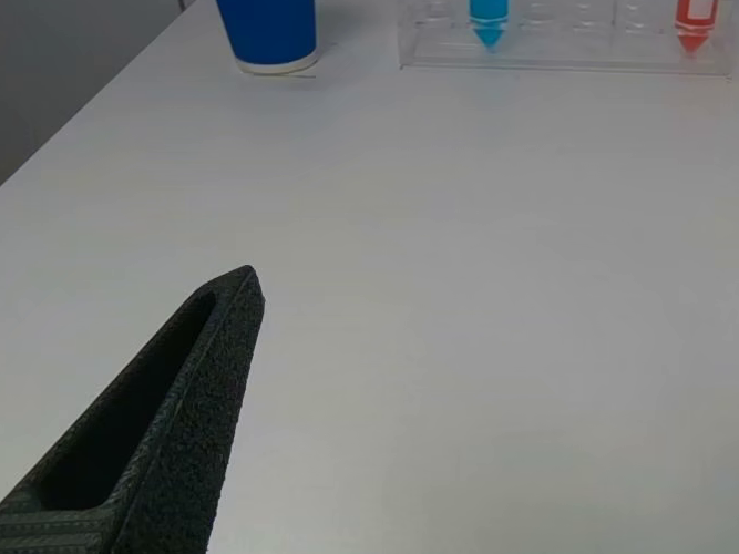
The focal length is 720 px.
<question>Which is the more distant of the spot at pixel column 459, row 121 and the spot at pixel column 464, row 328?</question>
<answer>The spot at pixel column 459, row 121</answer>
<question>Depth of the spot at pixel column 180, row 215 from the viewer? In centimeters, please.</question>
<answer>~40.0 centimetres</answer>
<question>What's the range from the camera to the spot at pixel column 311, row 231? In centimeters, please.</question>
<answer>~37.8 centimetres</answer>
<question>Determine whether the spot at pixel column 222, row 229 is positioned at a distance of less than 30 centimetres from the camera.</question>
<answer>No</answer>
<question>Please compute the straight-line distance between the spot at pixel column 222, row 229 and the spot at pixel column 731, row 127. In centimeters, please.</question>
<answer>~31.3 centimetres</answer>
